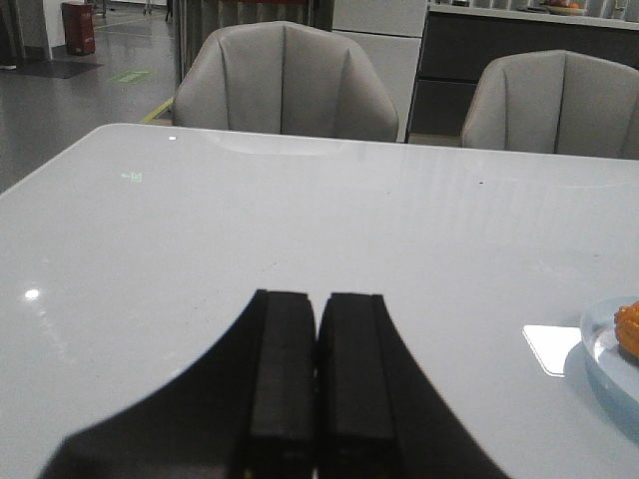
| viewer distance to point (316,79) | 1106 mm |
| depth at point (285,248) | 509 mm |
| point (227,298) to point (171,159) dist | 373 mm |
